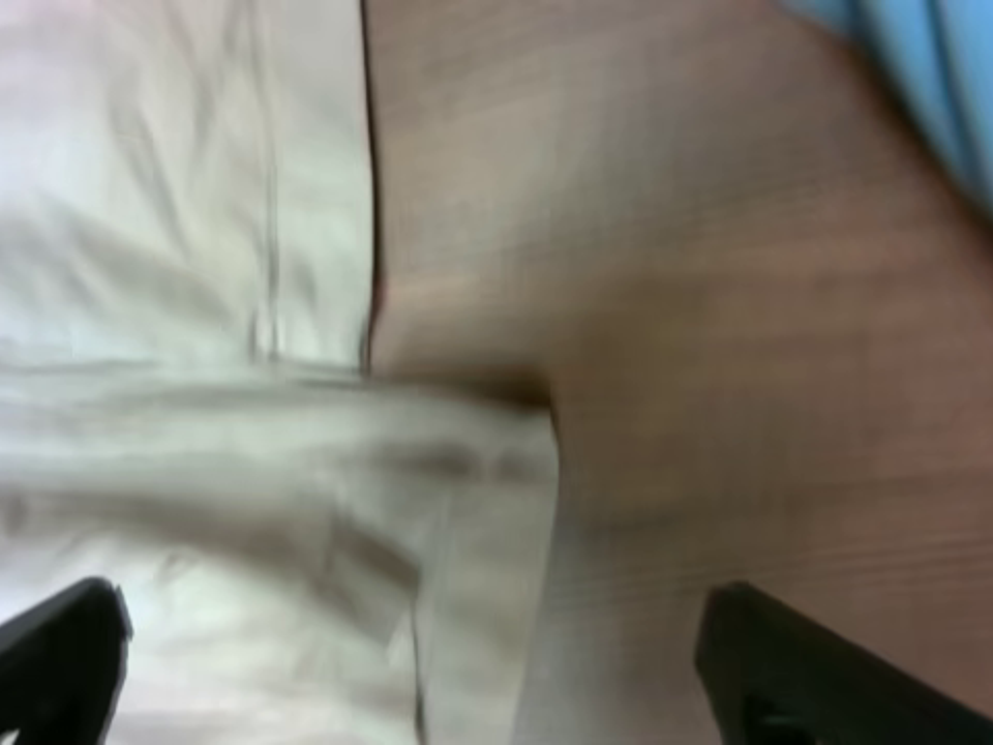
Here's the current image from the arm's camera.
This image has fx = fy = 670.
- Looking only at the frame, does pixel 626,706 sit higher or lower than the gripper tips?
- In the frame, pixel 626,706 appears lower than the gripper tips.
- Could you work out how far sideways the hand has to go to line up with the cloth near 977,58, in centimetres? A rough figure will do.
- My estimate is 11 centimetres right.
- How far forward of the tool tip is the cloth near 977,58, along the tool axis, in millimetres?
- 78 millimetres in the pointing direction.
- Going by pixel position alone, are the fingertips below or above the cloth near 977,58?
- The fingertips appear below the cloth near 977,58 in the image.
